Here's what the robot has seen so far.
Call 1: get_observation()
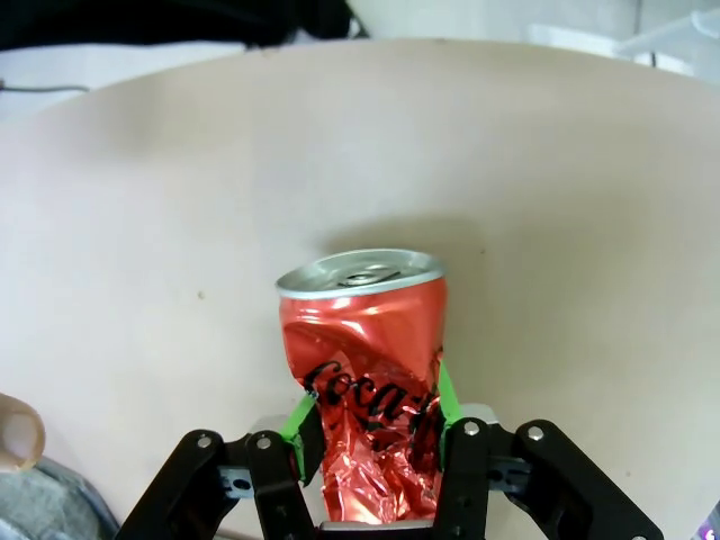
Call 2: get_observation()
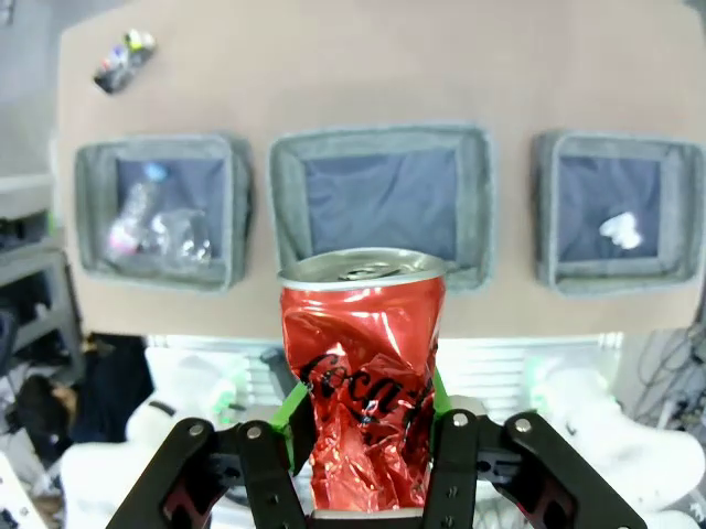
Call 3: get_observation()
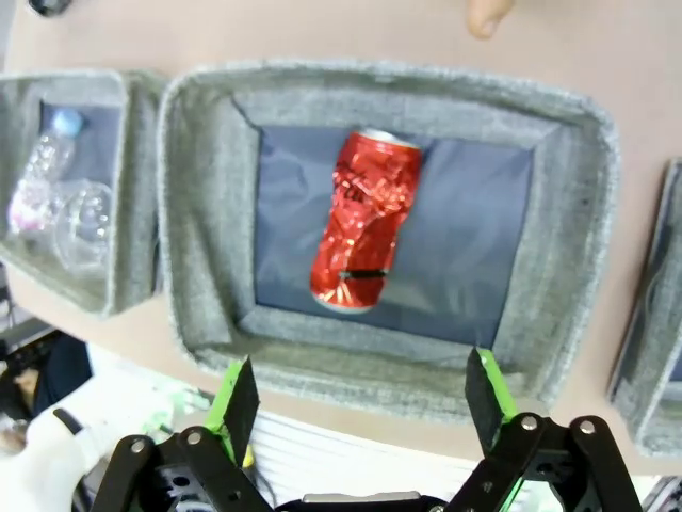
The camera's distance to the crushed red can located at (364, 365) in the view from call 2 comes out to 12.4 cm.
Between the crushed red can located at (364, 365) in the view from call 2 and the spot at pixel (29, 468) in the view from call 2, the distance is 209.5 cm.
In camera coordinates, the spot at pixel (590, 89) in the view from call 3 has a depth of 23.0 cm.
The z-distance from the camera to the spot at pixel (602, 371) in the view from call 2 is 74.1 cm.
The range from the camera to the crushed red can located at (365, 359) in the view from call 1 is 11.5 cm.
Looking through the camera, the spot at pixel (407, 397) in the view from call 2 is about 12.6 cm away.
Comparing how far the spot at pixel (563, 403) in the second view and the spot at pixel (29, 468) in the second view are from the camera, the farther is the spot at pixel (29, 468) in the second view.
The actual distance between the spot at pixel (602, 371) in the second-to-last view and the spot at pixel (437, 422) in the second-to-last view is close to 83.5 cm.
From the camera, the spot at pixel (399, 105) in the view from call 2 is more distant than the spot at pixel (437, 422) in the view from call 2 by 42.2 cm.
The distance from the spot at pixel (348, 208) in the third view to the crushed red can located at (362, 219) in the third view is 1.2 cm.
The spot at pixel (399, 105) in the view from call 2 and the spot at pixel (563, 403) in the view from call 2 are 60.6 cm apart.
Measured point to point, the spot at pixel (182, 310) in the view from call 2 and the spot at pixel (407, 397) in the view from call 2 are 60.9 cm apart.
